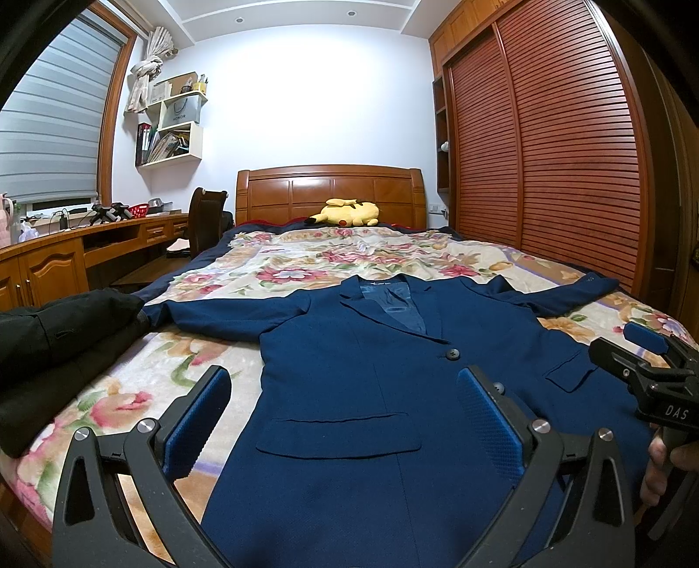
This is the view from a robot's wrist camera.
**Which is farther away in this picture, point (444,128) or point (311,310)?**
point (444,128)

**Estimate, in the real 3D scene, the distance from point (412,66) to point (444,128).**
approx. 68 centimetres

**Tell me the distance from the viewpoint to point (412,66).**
approx. 173 centimetres

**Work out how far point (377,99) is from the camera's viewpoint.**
approx. 181 centimetres

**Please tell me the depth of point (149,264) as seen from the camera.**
approx. 130 centimetres

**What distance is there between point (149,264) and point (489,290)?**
approx. 169 centimetres

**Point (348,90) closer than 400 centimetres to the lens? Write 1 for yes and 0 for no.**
1

